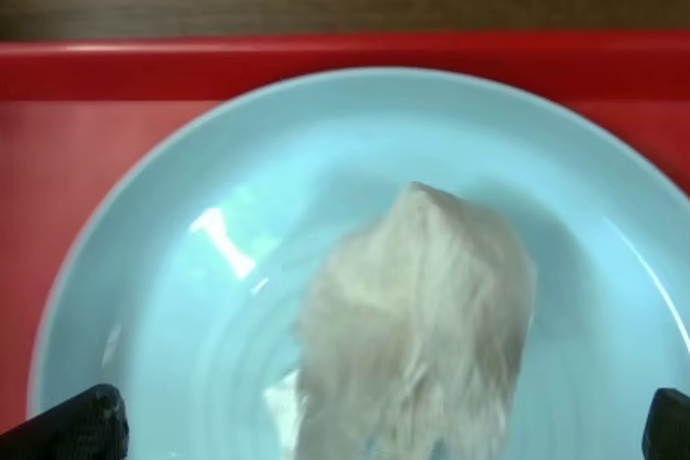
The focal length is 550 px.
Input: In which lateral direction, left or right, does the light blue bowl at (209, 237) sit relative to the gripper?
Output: Pretty sure it's left.
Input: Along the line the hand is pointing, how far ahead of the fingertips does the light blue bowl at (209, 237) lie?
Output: I'd say 2.4 in.
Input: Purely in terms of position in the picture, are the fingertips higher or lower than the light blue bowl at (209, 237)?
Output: The fingertips are lower in the picture.
